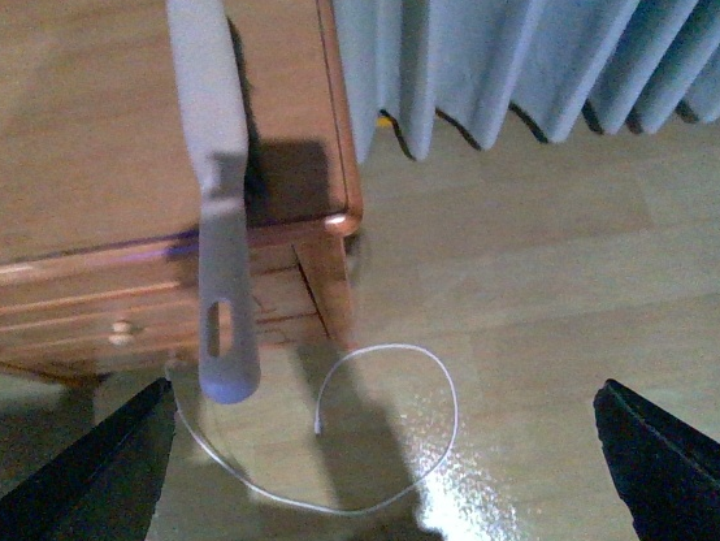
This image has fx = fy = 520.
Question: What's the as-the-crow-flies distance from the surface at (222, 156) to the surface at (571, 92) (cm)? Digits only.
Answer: 69.1

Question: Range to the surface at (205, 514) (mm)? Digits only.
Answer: 765

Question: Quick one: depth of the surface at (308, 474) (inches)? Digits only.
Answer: 30.7

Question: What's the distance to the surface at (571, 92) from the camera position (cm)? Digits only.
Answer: 80.9

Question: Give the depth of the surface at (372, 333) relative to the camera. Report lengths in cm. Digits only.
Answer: 85.3

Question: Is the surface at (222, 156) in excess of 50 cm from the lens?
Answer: Nope.

